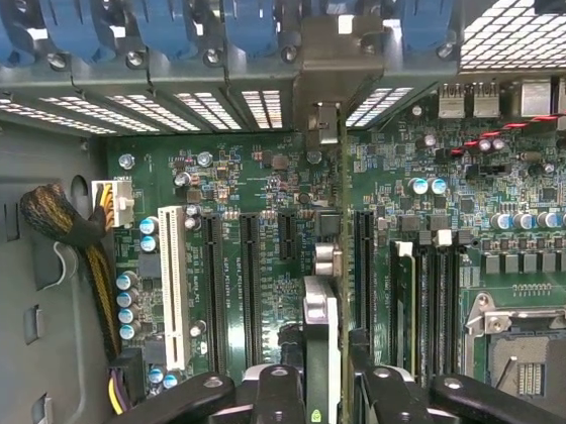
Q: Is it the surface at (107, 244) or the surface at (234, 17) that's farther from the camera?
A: The surface at (107, 244)
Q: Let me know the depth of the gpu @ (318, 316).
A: Around 0.131 meters
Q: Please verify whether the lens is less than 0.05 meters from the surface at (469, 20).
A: Nope
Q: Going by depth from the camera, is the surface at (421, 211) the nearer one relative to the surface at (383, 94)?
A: Nope
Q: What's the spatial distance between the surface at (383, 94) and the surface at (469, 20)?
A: Around 0.033 meters
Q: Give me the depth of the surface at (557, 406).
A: Around 0.218 meters
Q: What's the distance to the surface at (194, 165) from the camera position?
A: Around 0.214 meters
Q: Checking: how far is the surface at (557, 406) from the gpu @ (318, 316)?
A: Around 0.185 meters
